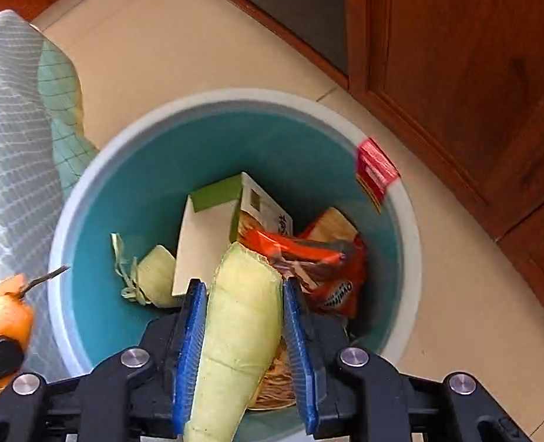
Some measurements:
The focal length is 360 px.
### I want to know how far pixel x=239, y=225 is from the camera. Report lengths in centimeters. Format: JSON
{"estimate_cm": 26}

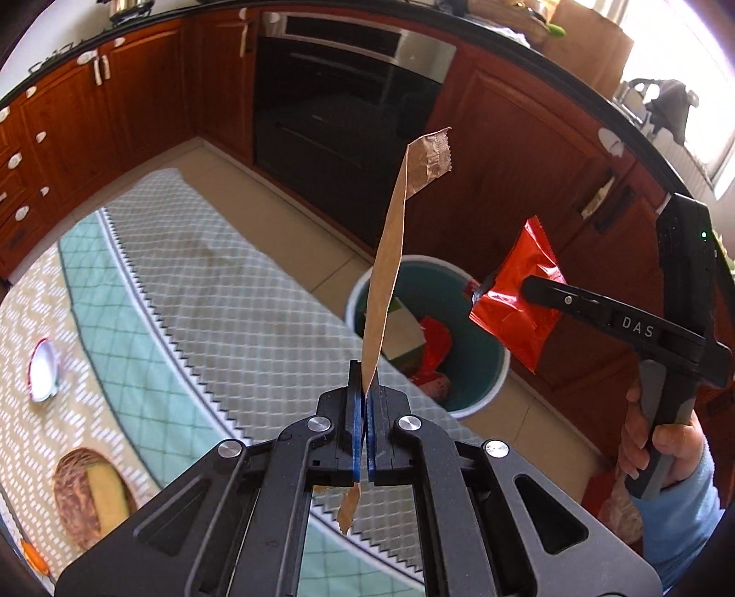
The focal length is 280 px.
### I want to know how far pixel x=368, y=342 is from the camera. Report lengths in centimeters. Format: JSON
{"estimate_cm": 11}

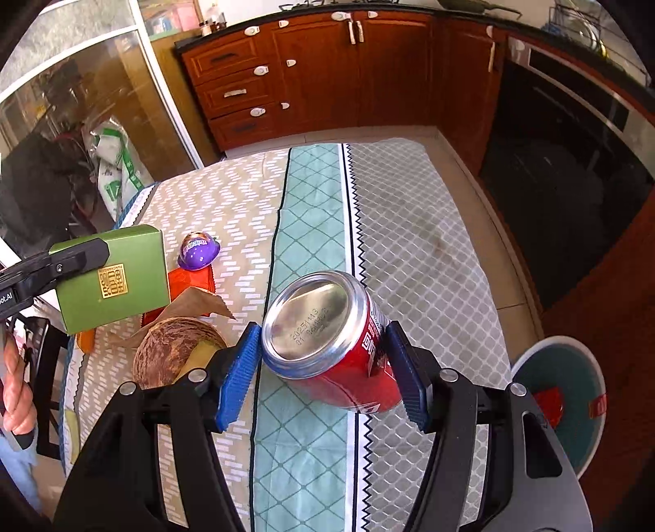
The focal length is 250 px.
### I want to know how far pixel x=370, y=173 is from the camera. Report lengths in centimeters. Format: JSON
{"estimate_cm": 32}

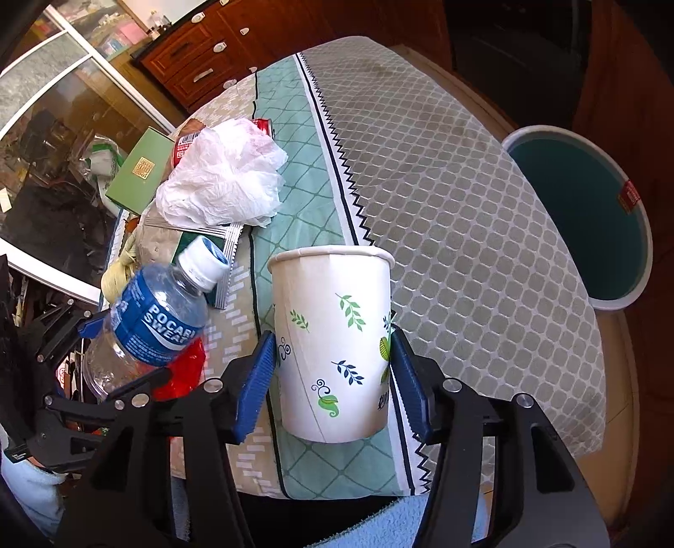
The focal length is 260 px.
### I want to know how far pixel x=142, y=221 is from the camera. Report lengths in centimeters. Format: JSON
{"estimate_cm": 20}

